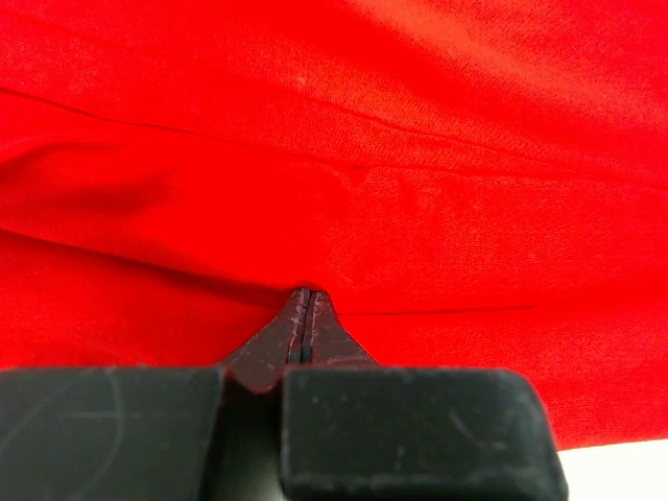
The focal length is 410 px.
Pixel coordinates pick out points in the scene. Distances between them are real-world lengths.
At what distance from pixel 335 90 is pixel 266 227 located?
51 millimetres

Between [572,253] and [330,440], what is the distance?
0.140m

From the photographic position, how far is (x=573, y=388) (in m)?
0.147

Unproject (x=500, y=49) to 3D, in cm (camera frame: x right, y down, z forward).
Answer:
(5.6, -6.6, 13.5)

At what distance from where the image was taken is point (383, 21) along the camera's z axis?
13.1 centimetres

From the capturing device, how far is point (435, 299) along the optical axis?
143 mm

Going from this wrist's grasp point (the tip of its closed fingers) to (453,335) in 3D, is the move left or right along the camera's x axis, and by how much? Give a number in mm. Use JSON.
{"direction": "right", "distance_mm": 50}

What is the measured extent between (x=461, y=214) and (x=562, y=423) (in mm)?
85

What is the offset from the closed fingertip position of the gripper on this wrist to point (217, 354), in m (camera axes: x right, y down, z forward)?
(-0.033, 0.019, -0.007)

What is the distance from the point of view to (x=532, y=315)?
0.486ft

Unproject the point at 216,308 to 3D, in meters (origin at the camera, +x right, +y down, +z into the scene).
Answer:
(-0.039, 0.020, 0.143)

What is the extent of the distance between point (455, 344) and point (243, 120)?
0.350ft

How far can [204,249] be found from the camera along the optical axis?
13.8 cm

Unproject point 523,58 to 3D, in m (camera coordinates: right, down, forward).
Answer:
(0.064, -0.063, 0.135)

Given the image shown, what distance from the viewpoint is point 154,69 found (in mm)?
140

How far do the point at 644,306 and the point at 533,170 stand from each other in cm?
6.7

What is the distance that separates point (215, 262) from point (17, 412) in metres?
0.106

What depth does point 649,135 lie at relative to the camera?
14.1cm

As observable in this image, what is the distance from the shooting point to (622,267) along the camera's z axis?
0.476 feet

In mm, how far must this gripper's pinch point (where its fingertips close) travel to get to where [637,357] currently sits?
121

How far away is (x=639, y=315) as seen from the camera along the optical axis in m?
0.151

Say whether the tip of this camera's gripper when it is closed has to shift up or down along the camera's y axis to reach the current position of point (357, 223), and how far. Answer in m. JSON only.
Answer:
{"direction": "up", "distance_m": 0.026}
